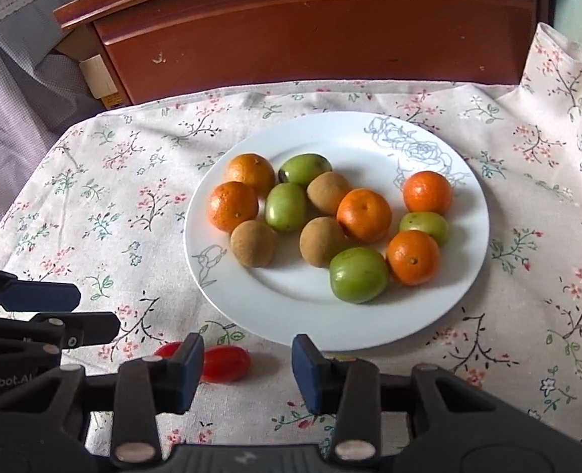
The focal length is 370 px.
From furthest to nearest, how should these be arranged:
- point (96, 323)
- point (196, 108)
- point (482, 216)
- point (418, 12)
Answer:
point (196, 108), point (418, 12), point (482, 216), point (96, 323)

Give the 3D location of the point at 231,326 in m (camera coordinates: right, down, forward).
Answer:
(-0.035, 0.053, 0.216)

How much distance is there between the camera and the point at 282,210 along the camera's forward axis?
0.764ft

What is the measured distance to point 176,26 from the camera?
0.306 metres

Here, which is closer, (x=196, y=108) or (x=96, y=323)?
(x=96, y=323)

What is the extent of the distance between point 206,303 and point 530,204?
238 millimetres

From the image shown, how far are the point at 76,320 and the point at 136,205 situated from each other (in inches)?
6.41

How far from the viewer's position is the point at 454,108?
308 millimetres

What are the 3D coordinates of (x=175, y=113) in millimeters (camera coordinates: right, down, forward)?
(-123, -135, 376)

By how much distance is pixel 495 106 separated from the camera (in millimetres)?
288

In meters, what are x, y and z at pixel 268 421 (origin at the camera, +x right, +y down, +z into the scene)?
(-0.010, 0.094, 0.174)

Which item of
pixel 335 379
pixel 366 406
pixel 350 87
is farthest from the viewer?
pixel 350 87

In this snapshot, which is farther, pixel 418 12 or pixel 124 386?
pixel 418 12

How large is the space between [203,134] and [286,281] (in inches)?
7.76

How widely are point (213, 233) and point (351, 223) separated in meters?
0.093

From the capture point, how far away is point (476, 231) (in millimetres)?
213

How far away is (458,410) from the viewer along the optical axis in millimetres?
74

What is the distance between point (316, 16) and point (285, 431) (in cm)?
31.5

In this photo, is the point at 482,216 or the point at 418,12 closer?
the point at 482,216

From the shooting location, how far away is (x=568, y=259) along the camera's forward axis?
0.201 meters

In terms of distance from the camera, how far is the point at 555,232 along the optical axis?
0.214m

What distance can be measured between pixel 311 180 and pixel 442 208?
89 mm

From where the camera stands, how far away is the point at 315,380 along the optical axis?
97 mm
